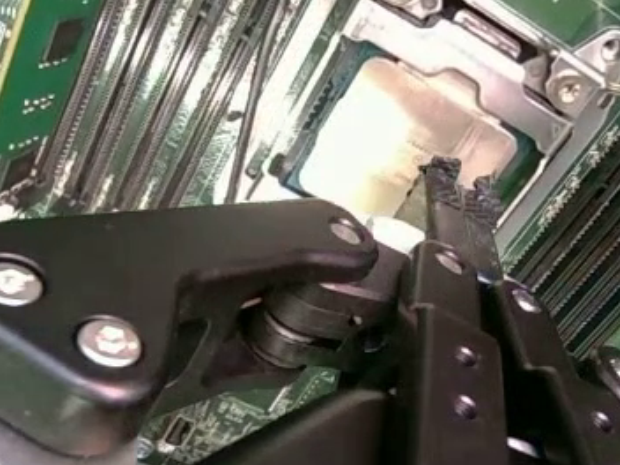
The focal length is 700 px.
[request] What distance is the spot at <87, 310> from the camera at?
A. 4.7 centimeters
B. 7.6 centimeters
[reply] B. 7.6 centimeters
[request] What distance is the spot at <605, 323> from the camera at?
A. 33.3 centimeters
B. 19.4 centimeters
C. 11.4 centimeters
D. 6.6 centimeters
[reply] B. 19.4 centimeters
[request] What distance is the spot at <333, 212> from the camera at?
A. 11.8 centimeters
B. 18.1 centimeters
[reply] A. 11.8 centimeters
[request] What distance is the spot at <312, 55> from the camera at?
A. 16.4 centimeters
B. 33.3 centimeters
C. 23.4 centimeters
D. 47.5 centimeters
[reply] A. 16.4 centimeters
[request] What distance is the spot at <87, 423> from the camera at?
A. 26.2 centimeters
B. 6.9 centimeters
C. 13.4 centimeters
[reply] B. 6.9 centimeters
